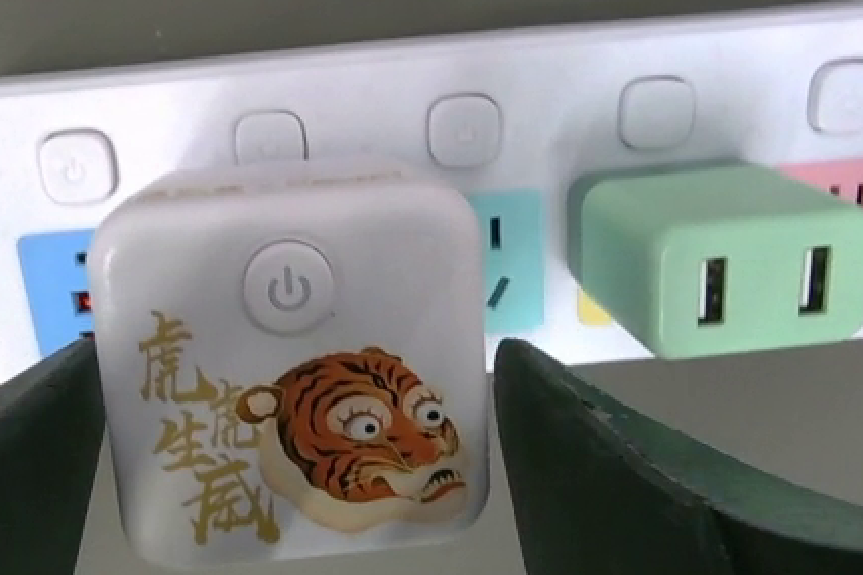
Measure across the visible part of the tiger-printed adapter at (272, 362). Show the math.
Actual size ≈ 5.6 cm
Opposite edges: (102, 380), (483, 340)
Size in the image = √((483 − 102)² + (380 − 340)²) = 383 px
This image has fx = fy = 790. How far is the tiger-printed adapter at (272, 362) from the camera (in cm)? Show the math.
Distance = focal length × actual size / size in the image = 790 × 5.6 / 383 = 11.6 cm
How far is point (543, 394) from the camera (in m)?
0.120
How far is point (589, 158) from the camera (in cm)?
16.9
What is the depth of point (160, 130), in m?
0.167
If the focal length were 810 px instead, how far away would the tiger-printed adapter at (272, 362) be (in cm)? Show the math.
Distance = focal length × actual size / size in the image = 810 × 5.6 / 383 = 11.8 cm
